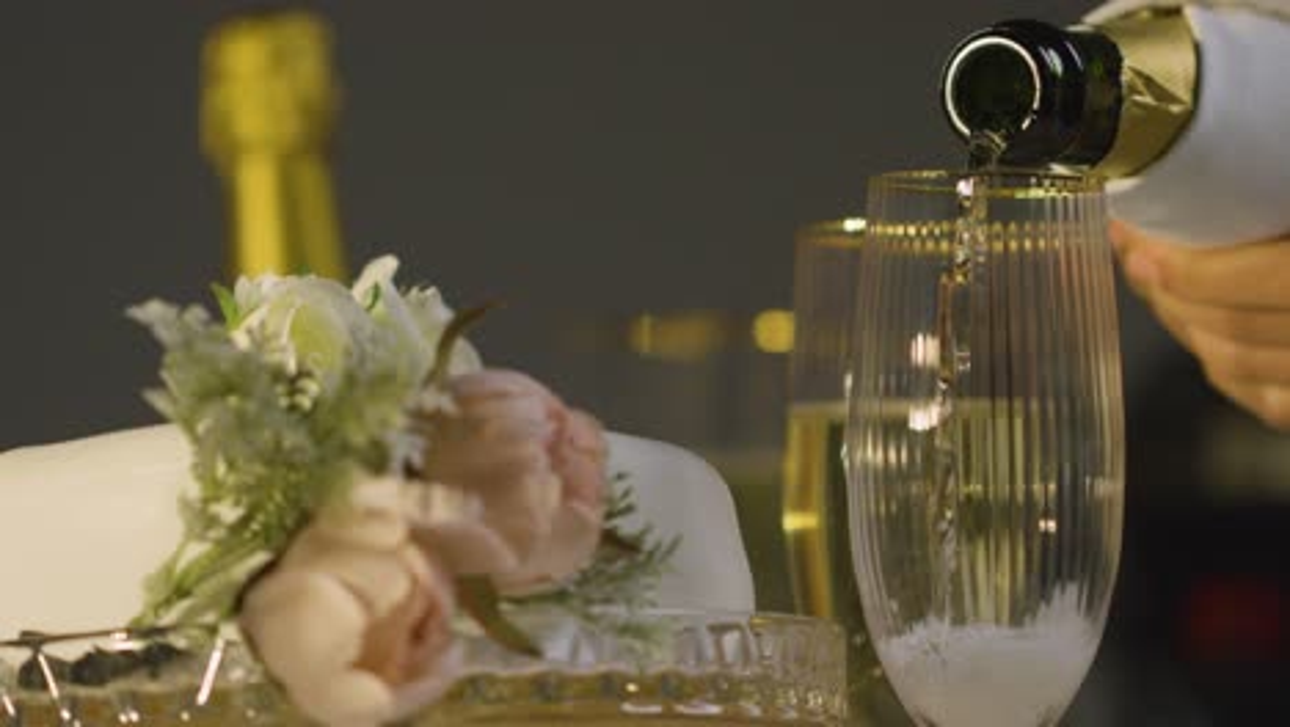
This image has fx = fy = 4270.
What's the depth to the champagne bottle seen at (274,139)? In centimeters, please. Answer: 187 centimeters.
